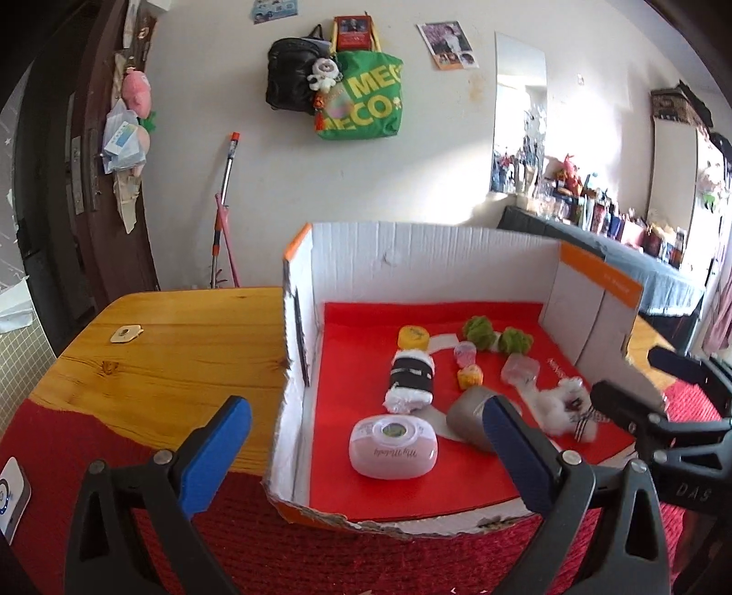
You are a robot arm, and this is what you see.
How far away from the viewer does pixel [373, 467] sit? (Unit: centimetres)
Around 13.3 cm.
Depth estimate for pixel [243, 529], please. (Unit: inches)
Around 4.4 in.
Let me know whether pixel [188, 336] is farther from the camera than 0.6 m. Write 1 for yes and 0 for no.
0
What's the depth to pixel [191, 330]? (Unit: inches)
The camera is 11.4 in from pixel [191, 330].
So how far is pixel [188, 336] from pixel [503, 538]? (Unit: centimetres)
About 34.6 cm, straight-line.
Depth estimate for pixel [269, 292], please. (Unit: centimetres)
It's about 39.3 cm away.
